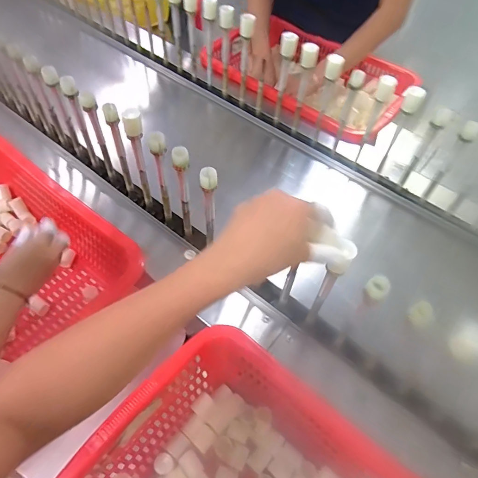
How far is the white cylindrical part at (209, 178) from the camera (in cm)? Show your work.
Opposite edges: (208, 166), (208, 190)
True span: about 3.3 cm
Span in pixels = 190 - 166 = 24 px
Focal length: about 370 px
Depth = focal length * true span / span in pixels = 370 * 3.3 / 24 = 50.9 cm
